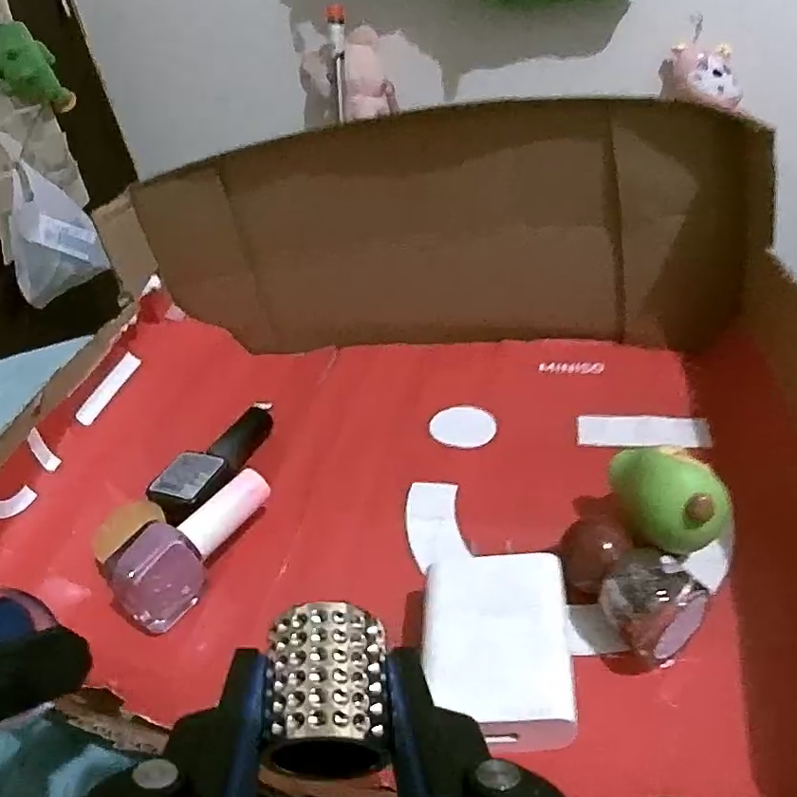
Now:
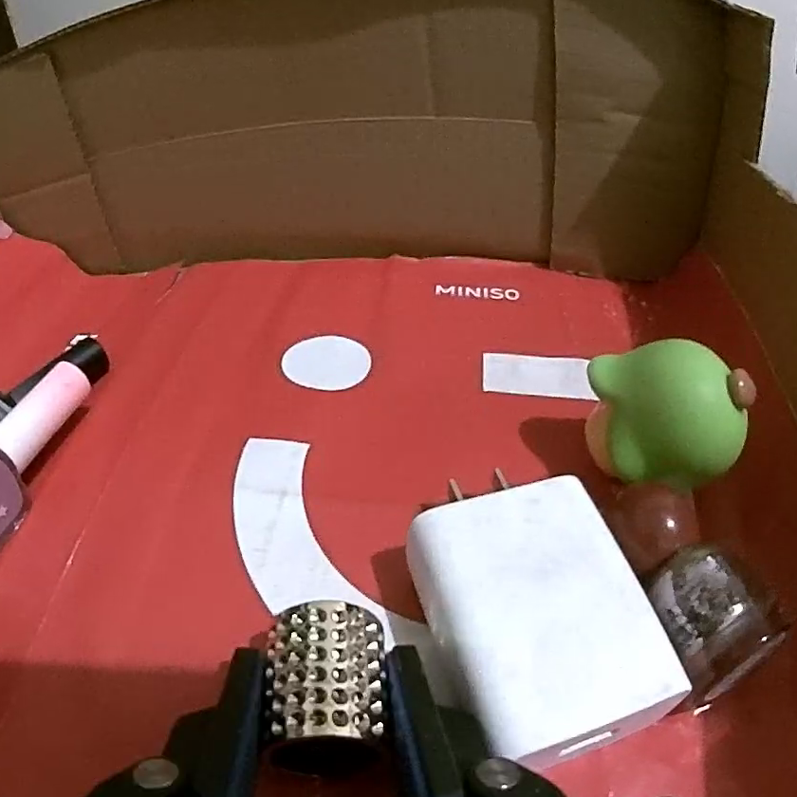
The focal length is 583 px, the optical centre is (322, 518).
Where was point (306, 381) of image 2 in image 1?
[449, 441]
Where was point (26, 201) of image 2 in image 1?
[195, 291]
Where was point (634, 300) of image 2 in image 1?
[690, 365]
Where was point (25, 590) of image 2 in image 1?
[247, 590]
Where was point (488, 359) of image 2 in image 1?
[581, 420]
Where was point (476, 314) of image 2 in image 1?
[571, 385]
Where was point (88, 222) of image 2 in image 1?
[253, 311]
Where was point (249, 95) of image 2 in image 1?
[386, 213]
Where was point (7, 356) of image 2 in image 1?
[197, 418]
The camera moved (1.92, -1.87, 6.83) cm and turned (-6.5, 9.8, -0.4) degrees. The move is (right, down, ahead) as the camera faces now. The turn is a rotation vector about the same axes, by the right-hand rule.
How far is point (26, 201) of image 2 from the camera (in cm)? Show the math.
Match in image 1: (195, 291)
Lens distortion: too large to triangulate
Depth by eye ≈ 24.5 cm
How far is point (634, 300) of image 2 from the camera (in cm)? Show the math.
Match in image 1: (690, 365)
Lens distortion: too large to triangulate
Depth by eye ≈ 20.8 cm
